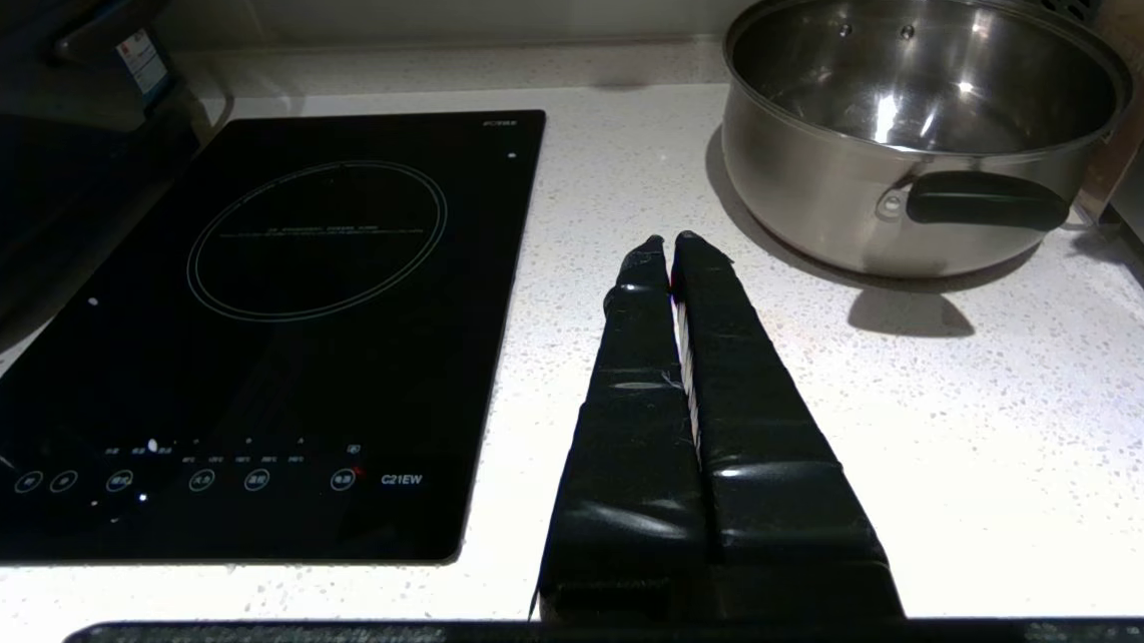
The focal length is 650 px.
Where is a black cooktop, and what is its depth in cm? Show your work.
Pixel: (273, 323)
Endpoints: (37, 338), (503, 338)
Size in pixels = 503 - 37 = 466 px
Physical size: about 28.5 cm
Depth = focal length * physical size / size in pixels = 650 * 28.5 / 466 = 39.8 cm
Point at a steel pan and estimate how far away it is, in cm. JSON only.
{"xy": [924, 112], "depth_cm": 43.9}
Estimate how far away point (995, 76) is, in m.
0.418
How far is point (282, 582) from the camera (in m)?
0.276
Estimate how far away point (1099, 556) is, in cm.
26.6
